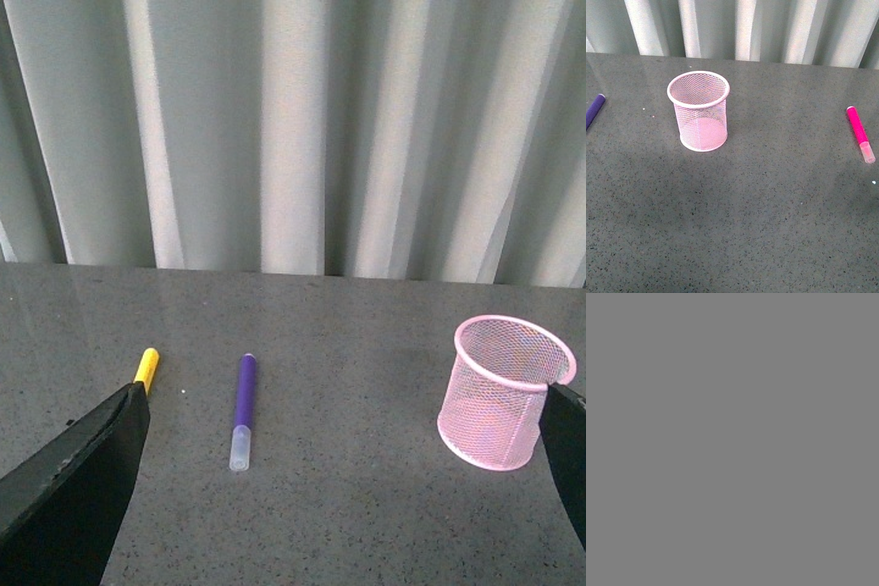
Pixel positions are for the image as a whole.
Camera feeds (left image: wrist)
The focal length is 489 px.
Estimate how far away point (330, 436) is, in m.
0.421
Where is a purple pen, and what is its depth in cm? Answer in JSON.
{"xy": [243, 412], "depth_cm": 42.9}
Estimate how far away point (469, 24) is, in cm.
52.8
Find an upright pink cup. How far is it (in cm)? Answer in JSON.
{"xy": [506, 394], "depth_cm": 34.7}
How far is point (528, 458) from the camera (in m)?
0.393
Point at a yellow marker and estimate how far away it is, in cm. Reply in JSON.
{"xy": [147, 368], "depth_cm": 47.1}
